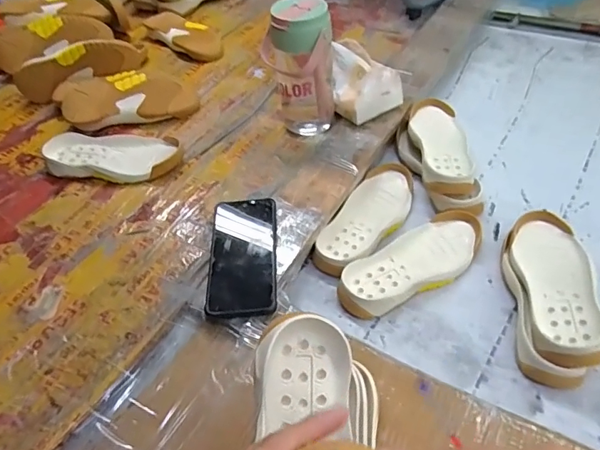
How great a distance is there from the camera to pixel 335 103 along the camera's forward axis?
735mm

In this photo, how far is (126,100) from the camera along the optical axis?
2.595 ft

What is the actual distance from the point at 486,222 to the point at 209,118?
1.547 feet

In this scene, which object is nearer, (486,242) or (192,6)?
(486,242)

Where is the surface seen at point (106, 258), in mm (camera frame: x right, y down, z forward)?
(-243, 43, 609)

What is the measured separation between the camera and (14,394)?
493 millimetres

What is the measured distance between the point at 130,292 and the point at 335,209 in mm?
275

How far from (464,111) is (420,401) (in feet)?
1.811

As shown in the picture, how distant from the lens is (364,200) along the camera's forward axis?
2.237ft

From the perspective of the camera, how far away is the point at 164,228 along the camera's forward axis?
2.091 feet

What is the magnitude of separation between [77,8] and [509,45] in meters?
0.889

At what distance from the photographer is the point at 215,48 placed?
955mm

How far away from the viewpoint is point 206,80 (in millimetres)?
892

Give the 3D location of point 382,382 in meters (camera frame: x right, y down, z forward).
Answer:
(0.082, 0.156, 0.462)

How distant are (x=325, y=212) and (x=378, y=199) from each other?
0.339ft

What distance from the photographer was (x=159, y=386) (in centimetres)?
48.9

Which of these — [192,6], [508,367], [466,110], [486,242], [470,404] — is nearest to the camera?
[470,404]

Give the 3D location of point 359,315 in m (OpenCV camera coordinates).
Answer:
(0.072, 0.108, 0.562)

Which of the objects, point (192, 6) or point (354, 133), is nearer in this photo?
point (354, 133)

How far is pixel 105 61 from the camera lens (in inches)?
33.93

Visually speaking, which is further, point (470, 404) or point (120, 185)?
point (120, 185)

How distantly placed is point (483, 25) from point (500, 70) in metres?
0.162

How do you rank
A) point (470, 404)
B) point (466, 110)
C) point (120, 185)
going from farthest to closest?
point (466, 110) → point (120, 185) → point (470, 404)
